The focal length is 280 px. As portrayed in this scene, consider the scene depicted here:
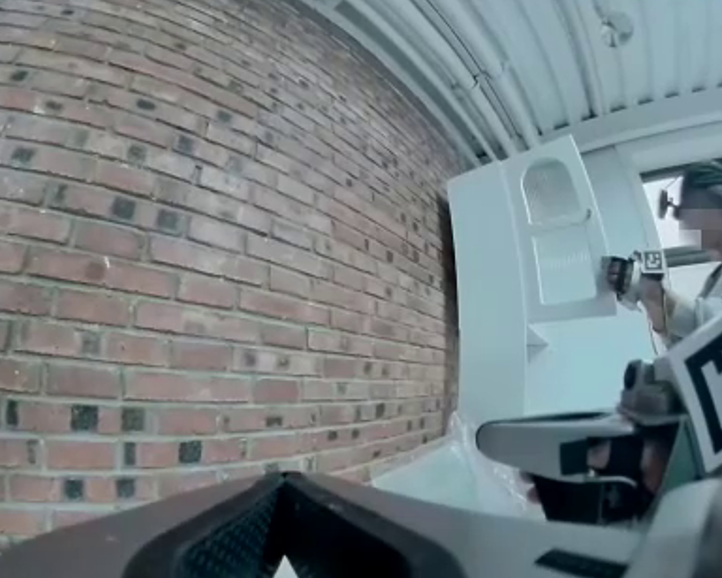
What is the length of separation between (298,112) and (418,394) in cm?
94.6

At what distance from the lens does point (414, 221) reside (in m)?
1.112

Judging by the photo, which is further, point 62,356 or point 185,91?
point 185,91

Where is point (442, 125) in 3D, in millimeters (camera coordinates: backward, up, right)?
(-1747, 1012, 543)

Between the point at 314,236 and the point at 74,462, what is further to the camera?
the point at 314,236

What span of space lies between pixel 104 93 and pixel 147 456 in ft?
2.243

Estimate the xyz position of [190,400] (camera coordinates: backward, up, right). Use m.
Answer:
(-0.392, -0.185, -0.280)

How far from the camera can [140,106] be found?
0.408 meters

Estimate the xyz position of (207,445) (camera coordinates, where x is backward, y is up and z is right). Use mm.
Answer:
(-395, -274, -257)

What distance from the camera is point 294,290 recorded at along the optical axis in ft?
2.006

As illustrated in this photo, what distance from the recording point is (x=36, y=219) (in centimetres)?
25.0

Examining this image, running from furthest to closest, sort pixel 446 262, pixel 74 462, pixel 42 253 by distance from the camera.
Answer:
pixel 446 262
pixel 42 253
pixel 74 462

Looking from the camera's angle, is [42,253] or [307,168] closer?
[42,253]

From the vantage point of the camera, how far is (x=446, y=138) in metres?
1.720

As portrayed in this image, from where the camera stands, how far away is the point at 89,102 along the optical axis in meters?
0.330

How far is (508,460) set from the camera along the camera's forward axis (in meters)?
0.175

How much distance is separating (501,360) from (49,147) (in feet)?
4.272

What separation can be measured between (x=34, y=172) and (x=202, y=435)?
0.541 meters

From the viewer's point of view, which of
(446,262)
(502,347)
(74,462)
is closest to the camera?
(74,462)

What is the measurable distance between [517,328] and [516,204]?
45.9 cm

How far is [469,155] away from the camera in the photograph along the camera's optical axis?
205.1 cm

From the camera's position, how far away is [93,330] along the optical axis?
0.966 feet

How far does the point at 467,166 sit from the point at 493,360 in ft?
4.637
